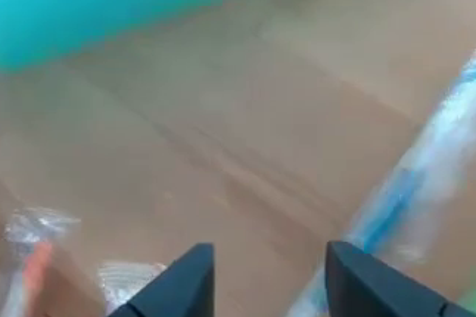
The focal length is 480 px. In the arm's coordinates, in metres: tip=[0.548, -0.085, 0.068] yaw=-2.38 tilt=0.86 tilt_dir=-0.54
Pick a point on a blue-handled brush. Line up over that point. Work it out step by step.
Blue-handled brush: at (398, 207)
Where the gripper would land: (319, 311)
Gap right in the image ≈ 0.032 m
Gap up in the image ≈ 0.037 m
Image right, in the arm's axes = (cos(yaw), sin(yaw)) = (cos(-2.38), sin(-2.38)) = (-0.724, -0.690)
Image up, in the arm's axes = (-sin(yaw), cos(yaw)) = (0.690, -0.724)
Move = gap right * image right + gap up * image up = 0.032 * (-0.724, -0.690) + 0.037 * (0.690, -0.724) = (0.002, -0.049) m
New position = tip + move = (0.548, -0.085) + (0.002, -0.049) = (0.550, -0.134) m
Length of the move = sqrt(0.002^2 + (-0.049)^2) = 0.049 m
Lined up to begin with (within 0.02 m)? 0.049 >= 0.02, so no
